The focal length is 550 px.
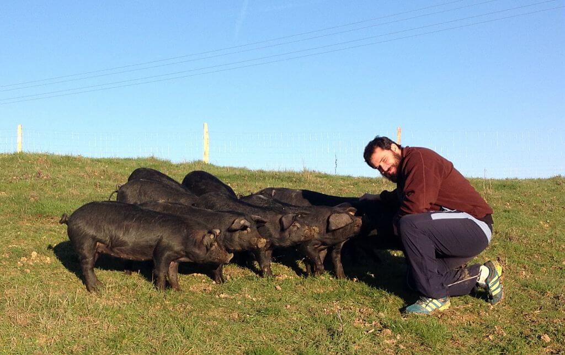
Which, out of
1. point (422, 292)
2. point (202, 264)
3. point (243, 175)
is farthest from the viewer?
point (243, 175)

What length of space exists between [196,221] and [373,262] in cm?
305

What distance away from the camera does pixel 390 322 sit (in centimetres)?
561

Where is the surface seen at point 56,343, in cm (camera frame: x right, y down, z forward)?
(-196, 144, 474)

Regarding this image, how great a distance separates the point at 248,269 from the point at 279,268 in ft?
1.50

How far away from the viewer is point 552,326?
5680 mm

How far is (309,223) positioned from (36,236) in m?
4.23

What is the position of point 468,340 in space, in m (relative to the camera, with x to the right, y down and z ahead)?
(1.81, 1.59, 5.32)

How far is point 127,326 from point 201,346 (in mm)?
858

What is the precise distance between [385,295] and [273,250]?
202 cm

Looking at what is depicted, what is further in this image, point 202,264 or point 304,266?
point 304,266

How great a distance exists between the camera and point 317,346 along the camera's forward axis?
16.4ft

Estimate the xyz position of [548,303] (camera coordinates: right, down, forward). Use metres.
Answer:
(3.10, 1.47, 6.37)

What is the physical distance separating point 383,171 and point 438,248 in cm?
103

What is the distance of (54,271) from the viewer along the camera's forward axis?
271 inches

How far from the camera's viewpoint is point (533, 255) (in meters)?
8.66

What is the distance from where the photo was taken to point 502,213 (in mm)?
11680

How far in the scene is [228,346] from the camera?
4.88m

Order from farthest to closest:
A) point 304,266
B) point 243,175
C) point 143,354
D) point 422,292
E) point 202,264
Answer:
point 243,175
point 304,266
point 202,264
point 422,292
point 143,354

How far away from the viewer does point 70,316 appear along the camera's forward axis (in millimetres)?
5242

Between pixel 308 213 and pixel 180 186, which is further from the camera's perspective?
pixel 180 186

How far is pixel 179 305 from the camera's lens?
5.91 meters

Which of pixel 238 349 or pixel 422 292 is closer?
pixel 238 349
